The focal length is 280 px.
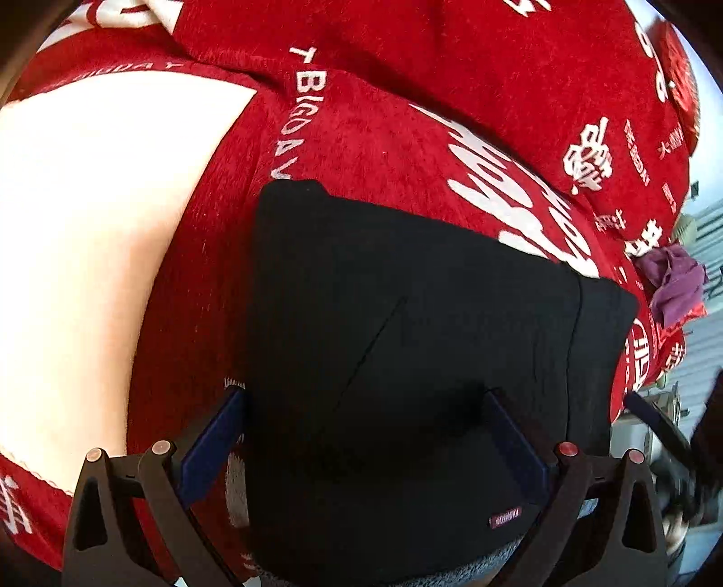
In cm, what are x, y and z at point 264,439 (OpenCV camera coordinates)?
(-3.8, 5.1, 9.7)

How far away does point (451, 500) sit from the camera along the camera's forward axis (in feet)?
0.322

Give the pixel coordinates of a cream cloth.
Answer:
(91,248)

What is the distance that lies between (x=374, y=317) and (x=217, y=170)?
0.510ft

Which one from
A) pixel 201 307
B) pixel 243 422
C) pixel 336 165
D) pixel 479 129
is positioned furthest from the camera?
pixel 479 129

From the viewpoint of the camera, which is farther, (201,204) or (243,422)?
(201,204)

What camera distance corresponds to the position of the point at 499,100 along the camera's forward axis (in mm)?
283

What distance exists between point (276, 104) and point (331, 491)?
337mm

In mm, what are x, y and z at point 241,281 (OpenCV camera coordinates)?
(-66, -15, 142)

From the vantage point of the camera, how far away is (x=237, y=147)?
17.7cm

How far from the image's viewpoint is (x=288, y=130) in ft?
0.730

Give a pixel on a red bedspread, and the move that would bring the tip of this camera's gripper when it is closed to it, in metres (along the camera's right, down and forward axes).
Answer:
(453, 91), offset (0.126, -0.335, 0.155)

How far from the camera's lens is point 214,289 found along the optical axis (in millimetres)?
134

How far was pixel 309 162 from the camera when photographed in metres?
0.204

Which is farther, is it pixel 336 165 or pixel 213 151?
pixel 336 165

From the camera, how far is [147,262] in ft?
0.390

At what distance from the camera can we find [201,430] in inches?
2.90

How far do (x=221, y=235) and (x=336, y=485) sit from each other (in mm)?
146

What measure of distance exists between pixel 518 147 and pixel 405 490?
19.37 inches
